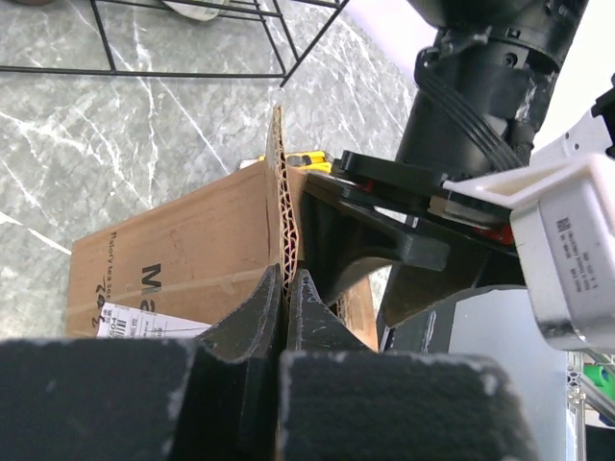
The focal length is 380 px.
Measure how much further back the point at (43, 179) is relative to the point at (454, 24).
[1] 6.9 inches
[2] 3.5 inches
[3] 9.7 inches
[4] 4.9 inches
1
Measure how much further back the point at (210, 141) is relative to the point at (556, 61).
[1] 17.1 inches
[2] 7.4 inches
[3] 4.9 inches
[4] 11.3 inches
4
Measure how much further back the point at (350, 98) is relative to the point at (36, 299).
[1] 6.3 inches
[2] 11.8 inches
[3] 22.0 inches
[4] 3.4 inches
2
